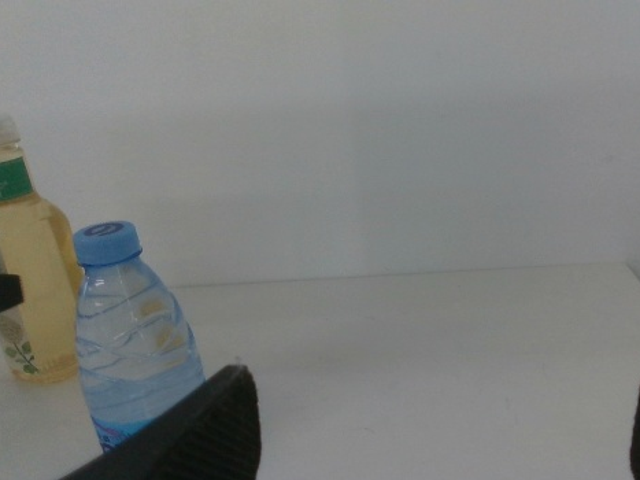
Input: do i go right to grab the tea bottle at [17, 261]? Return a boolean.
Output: false
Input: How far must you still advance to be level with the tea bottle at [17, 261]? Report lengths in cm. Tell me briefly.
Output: The tea bottle at [17, 261] is 32.2 cm ahead.
